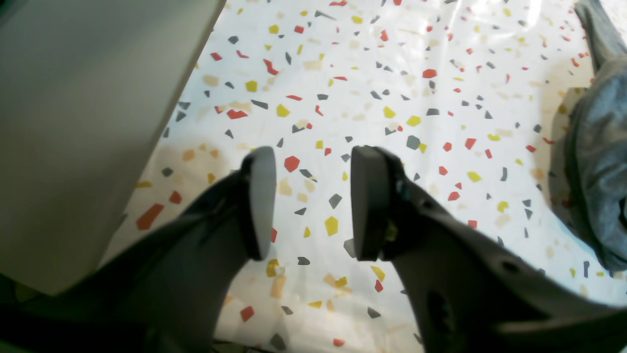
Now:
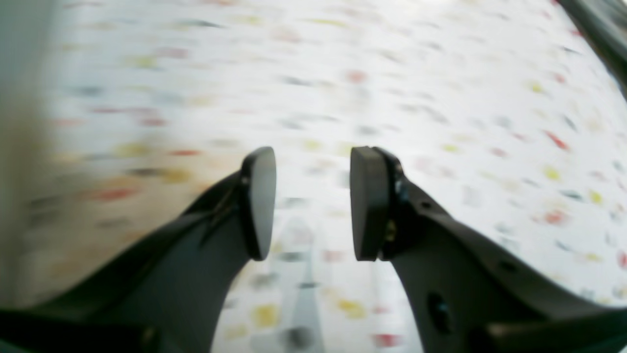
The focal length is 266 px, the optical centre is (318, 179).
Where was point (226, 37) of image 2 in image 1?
[329, 21]
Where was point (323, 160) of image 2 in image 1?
[392, 123]
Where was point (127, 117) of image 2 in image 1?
[248, 61]
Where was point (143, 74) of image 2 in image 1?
[264, 34]
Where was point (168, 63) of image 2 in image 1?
[283, 31]
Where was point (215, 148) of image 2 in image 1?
[311, 97]
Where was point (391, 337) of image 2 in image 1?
hidden
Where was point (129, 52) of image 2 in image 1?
[255, 16]
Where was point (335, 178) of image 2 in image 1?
[400, 138]
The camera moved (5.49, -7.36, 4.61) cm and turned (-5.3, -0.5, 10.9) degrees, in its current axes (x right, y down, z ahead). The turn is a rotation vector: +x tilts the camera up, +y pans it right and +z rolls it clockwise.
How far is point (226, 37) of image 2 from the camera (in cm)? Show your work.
In image 1: (329, 21)
Lens distortion: small
Without the rotation = (329, 21) rotated by (5.3, 0.5, -10.9) degrees = (298, -14)
Parallax in x = 298 - 226 = 72 px
Pixels from centre = 298 - 318 = -20 px
Depth = (focal length * move right - pixels from centre * move ahead) / parallax = (266 * 5.49 - (-20) * 4.61) / 72 = (1460.34 - (-92.2)) / 72 = 1552.54 / 72 = 21.6 cm
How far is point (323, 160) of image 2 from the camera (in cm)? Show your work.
In image 1: (392, 123)
Lens distortion: small
Without the rotation = (392, 123) rotated by (5.3, 0.5, -10.9) degrees = (382, 83)
Parallax in y = 83 - 160 = -77 px
Pixels from centre = 83 - 179 = -96 px
Depth = (focal length * move down - pixels from centre * move ahead) / parallax = (266 * (-7.36) - (-96) * 4.61) / (-77) = (-1957.76 - (-442.56)) / (-77) = -1515.2 / (-77) = 19.7 cm
